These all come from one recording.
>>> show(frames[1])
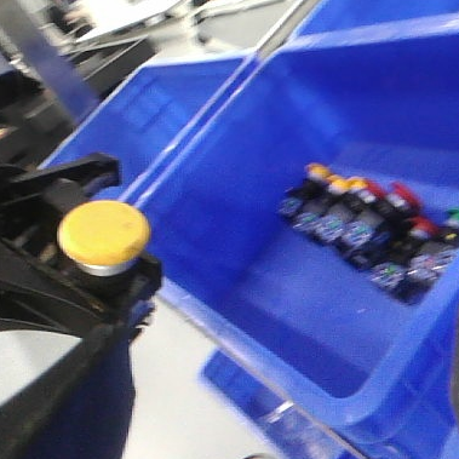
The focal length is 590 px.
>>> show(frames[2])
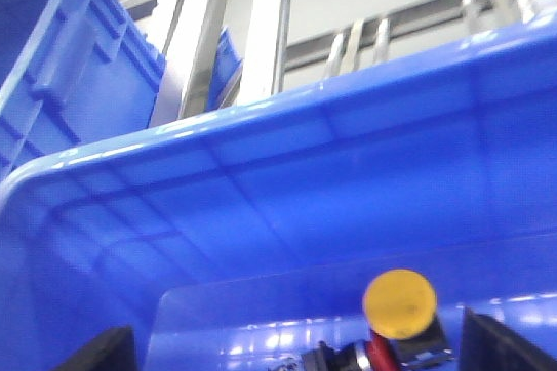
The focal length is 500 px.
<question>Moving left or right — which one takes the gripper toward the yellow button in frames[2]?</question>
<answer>Right.</answer>
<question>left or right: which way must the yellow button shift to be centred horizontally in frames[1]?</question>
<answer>Right.</answer>
